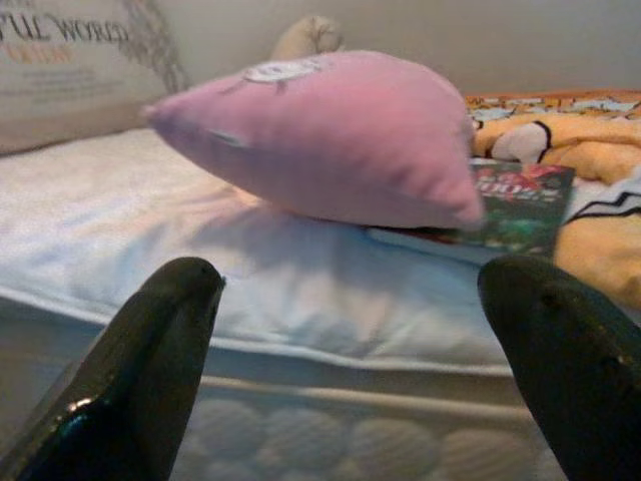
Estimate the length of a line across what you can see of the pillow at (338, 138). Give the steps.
Physical size ≈ 24.8 cm
Edge pixels: (161, 136), (469, 140)
Size in the image = √((469 − 161)² + (140 − 136)²) = 308 px
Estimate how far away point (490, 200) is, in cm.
36.3
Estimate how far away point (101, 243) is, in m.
0.39
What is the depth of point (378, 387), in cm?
30.4
